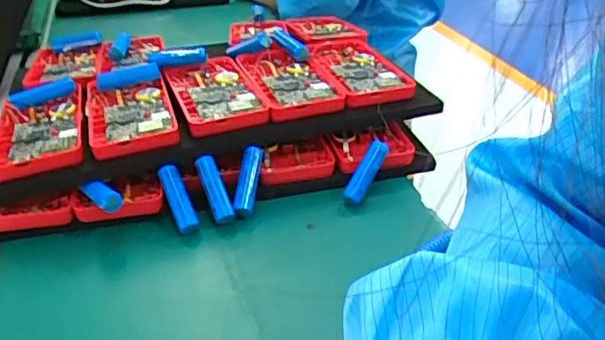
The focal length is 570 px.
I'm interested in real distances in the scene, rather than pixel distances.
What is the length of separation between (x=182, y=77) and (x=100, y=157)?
119mm

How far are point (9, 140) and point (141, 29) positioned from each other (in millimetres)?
381

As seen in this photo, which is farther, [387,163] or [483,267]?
[387,163]

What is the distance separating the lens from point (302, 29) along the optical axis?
2.020ft

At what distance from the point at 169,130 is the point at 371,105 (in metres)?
0.162

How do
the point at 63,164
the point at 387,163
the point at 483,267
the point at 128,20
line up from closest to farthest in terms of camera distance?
the point at 483,267
the point at 63,164
the point at 387,163
the point at 128,20

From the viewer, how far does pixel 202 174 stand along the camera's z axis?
41.0 centimetres

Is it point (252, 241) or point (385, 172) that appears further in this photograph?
point (385, 172)

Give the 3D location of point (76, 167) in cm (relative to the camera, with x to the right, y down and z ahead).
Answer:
(-15.8, -0.2, 40.0)

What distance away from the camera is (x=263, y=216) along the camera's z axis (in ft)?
1.394

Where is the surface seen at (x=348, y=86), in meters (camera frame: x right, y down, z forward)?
(0.038, -0.069, 0.473)

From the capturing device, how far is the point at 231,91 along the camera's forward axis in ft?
1.499

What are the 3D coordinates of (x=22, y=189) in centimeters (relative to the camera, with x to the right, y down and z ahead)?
(-19.3, 1.4, 39.4)

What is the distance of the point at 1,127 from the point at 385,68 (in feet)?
1.024

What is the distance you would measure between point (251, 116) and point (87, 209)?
13.3 cm

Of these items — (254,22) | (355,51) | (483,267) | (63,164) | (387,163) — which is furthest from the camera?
(254,22)

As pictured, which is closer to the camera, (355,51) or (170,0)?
(355,51)

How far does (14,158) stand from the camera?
1.297 feet

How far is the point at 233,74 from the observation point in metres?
0.482

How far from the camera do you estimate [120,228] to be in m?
0.405

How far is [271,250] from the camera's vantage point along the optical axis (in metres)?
0.388

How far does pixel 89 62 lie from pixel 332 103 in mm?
247

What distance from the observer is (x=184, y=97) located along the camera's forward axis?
1.481ft
